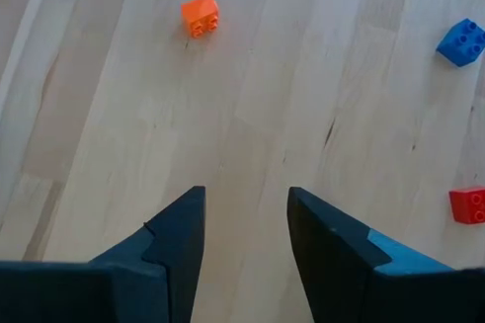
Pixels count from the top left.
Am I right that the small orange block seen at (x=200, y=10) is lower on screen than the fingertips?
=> No.
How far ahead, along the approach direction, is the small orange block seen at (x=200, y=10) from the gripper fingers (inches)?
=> About 9.5 in, forward only.
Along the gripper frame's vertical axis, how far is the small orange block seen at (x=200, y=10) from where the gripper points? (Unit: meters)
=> The gripper should go 0.076 m up.
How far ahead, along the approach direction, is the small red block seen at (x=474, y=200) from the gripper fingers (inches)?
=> About 7.0 in, forward only.
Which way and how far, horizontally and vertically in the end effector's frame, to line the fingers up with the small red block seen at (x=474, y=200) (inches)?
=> Move the gripper 9.5 in to the right and 3.8 in down.
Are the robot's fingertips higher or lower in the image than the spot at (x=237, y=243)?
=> In the image, the robot's fingertips appear higher than the spot at (x=237, y=243).
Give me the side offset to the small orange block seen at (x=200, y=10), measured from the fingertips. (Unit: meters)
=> Something like 0.028 m to the left.
